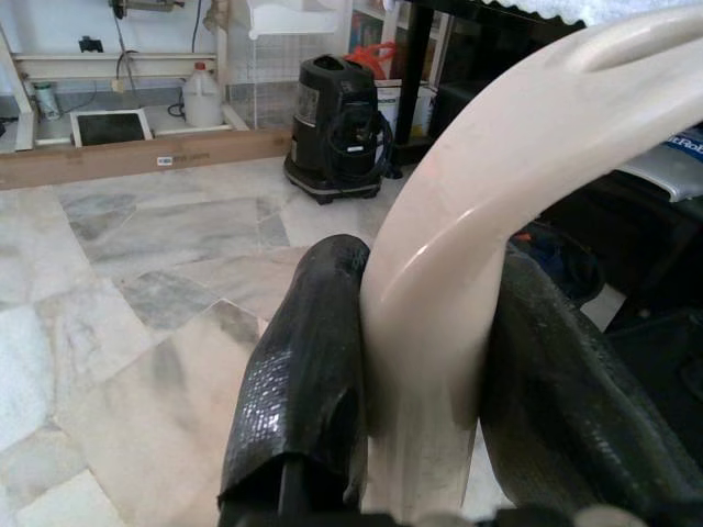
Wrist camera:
**Question:** Depth-wise, which is further back, pixel (x=250, y=231) or pixel (x=43, y=429)?
**Answer:** pixel (x=250, y=231)

**Question:** What's the z-distance of pixel (x=357, y=317) from the camera? (Unit: mm)
**Answer:** 66 millimetres

**Question:** Pixel (x=212, y=267) is further than pixel (x=670, y=126) by how much? (Unit: mm)
**Answer:** 1064 millimetres

